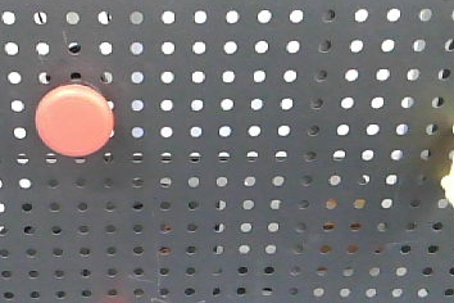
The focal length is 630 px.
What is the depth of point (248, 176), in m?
0.350
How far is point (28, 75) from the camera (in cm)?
32.3
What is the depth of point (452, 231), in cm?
37.0
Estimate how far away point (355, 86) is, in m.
0.329
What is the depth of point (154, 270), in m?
0.381
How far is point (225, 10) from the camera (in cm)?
30.9
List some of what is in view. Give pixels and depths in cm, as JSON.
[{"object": "black perforated pegboard panel", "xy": [63, 147], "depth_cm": 31.7}]
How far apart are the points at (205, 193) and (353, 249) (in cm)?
9.8
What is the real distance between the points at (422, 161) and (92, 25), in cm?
19.7
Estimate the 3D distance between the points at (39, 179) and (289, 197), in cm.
14.1
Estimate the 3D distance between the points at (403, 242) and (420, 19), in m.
0.134
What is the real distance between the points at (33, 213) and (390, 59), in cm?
21.0
